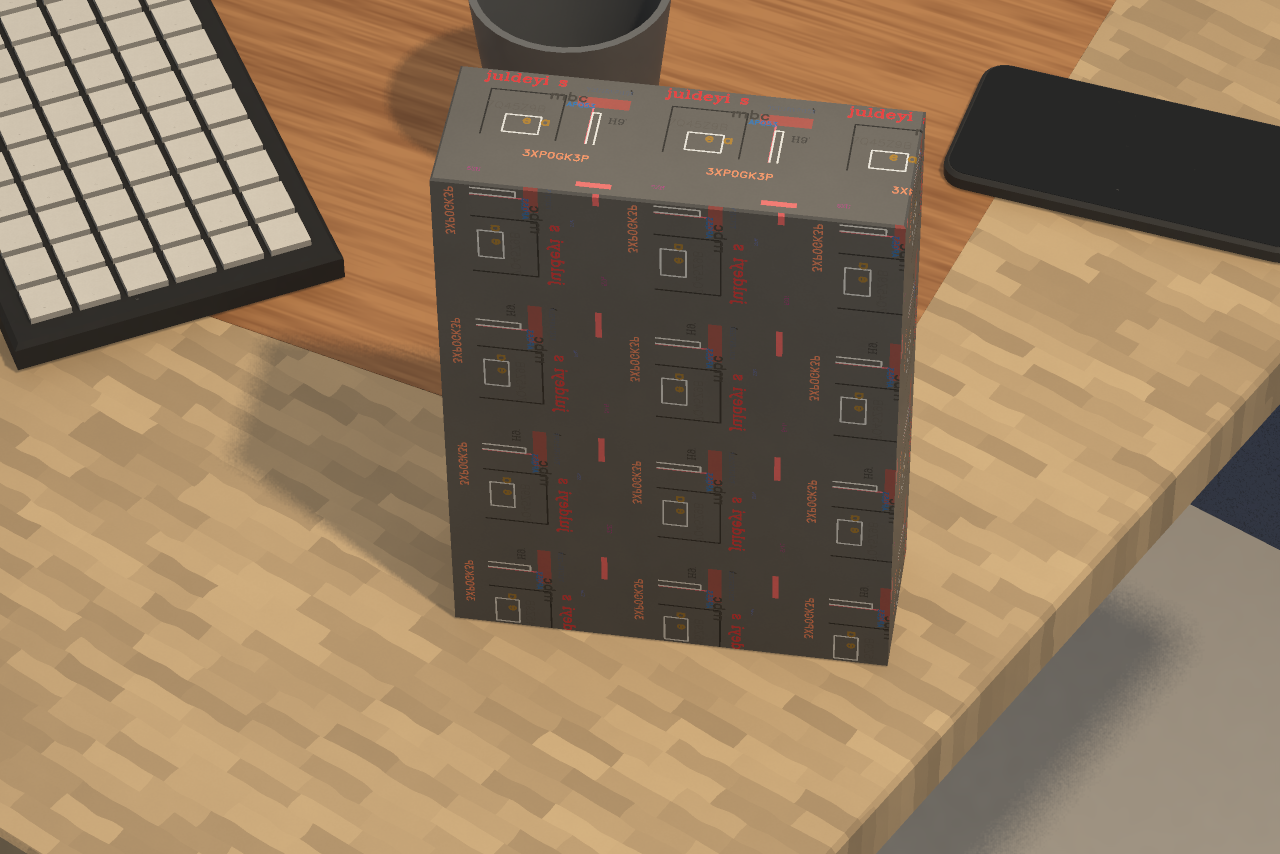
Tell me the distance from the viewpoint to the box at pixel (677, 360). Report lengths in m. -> 1.58
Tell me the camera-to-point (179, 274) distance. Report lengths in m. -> 1.79
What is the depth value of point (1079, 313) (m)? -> 1.79
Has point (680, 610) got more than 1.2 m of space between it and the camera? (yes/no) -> Yes.
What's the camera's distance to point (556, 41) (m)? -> 1.83
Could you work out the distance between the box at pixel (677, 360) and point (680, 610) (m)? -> 0.13
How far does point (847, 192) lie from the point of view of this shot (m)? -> 1.53
